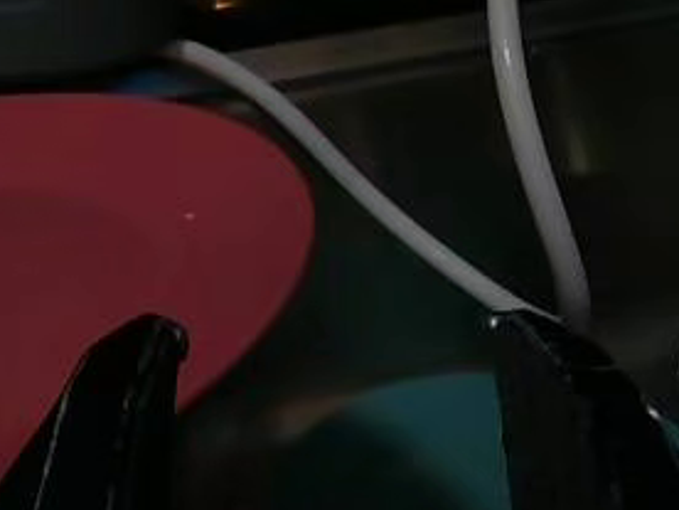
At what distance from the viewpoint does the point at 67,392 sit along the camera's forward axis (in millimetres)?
86

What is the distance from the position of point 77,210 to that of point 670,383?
372mm

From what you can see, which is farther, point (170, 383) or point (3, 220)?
point (3, 220)

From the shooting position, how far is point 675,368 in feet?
1.830

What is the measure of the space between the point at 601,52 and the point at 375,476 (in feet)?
0.772

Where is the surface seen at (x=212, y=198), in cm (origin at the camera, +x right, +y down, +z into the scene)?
(-3.3, -1.5, 26.0)

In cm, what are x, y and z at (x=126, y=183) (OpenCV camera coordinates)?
(-6.1, -2.1, 28.8)

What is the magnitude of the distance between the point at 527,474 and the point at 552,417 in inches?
0.44

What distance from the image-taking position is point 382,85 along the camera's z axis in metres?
0.482

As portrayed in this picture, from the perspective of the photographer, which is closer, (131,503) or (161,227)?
(131,503)

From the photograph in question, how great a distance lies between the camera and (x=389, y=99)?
485mm

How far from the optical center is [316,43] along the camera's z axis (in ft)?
1.589

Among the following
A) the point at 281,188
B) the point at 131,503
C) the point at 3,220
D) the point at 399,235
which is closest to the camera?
the point at 131,503

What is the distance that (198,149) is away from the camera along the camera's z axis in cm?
27.9

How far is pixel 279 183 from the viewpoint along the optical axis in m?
0.236

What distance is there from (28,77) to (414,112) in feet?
0.599

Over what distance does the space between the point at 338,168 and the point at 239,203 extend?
229mm

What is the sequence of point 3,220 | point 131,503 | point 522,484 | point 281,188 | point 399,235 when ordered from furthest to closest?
point 399,235 > point 3,220 > point 281,188 > point 522,484 > point 131,503

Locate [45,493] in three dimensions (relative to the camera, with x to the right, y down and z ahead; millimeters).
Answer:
(-22, 18, 75)

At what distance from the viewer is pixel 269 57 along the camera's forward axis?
477mm

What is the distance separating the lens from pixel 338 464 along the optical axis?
50.1cm

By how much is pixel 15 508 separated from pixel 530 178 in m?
0.304

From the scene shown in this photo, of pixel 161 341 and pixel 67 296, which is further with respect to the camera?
pixel 67 296
